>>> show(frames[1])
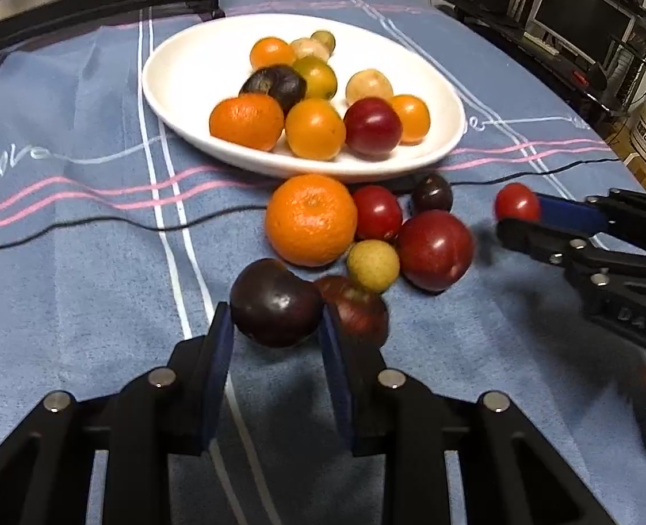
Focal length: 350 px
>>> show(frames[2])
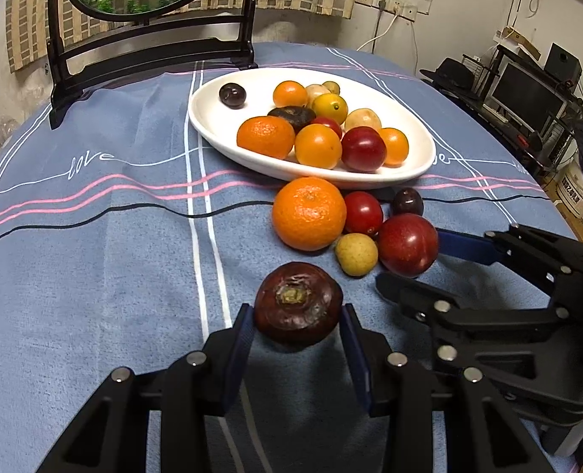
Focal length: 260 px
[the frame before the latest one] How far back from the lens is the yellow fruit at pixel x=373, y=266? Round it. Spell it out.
Seventeen centimetres.

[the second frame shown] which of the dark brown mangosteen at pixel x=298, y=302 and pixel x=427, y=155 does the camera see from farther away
Pixel x=427, y=155.

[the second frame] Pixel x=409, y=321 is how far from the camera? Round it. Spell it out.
Fourteen centimetres.

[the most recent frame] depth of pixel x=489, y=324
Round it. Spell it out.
Eight centimetres.

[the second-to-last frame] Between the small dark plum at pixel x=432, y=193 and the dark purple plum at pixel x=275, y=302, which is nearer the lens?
The dark purple plum.

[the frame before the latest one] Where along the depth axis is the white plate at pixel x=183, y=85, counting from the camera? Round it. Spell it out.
Twenty-four centimetres.

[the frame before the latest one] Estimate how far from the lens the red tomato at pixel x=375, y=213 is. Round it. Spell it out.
Eighteen centimetres.

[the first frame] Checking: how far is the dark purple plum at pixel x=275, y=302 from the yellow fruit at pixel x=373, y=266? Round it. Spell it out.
Seven centimetres.

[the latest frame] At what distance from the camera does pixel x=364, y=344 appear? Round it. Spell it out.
Eight centimetres.

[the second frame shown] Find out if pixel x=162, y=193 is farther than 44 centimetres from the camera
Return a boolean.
False

